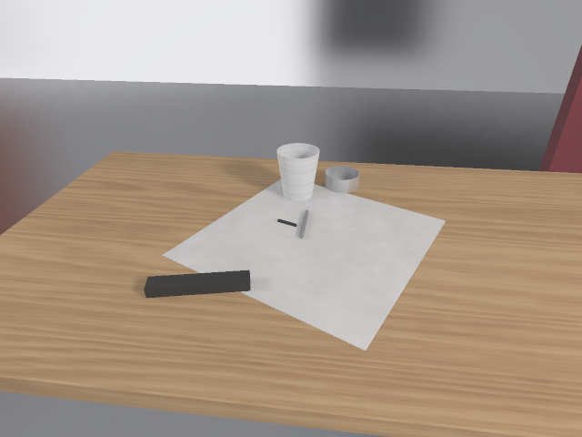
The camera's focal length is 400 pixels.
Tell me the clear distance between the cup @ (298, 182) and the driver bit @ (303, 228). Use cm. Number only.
4.2
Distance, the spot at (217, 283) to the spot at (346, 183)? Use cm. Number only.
35.1
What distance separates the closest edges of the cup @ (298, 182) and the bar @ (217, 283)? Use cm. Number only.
23.0
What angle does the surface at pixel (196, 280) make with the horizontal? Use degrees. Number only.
1
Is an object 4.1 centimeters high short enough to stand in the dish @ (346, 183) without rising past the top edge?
No
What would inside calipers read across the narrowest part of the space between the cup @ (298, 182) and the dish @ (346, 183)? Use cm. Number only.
3.1
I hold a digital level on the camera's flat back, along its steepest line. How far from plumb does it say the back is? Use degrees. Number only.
31
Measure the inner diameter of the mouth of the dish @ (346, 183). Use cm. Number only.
6.5
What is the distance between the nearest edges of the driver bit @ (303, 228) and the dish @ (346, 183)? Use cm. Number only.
9.6
